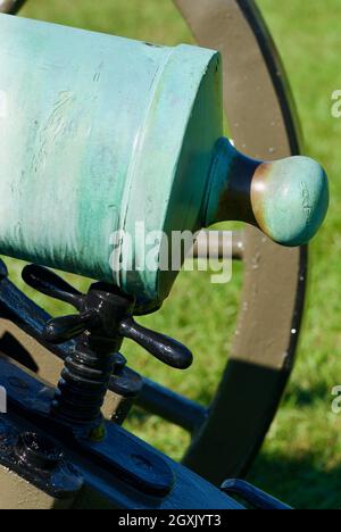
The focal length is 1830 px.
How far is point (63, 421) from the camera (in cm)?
190.7
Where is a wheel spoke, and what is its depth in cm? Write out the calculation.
Location: (172, 406)
Opposite edges: (141, 391), (204, 422)
Apparent size = √((204 - 141)² + (422 - 391)²) = 70 px
Physical size ≈ 10.3 cm
Depth = focal length × physical size / apparent size = 1830 × 10.3 / 70 = 269.3 cm
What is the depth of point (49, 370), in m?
2.078
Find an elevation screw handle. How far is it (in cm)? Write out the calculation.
Location: (157, 345)
Opposite edges: (121, 323), (191, 363)
Apparent size = √((191 - 121)² + (363 - 323)²) = 81 px
Physical size ≈ 8.1 cm
Depth = focal length × physical size / apparent size = 1830 × 8.1 / 81 = 183.0 cm
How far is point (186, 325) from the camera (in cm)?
362.9
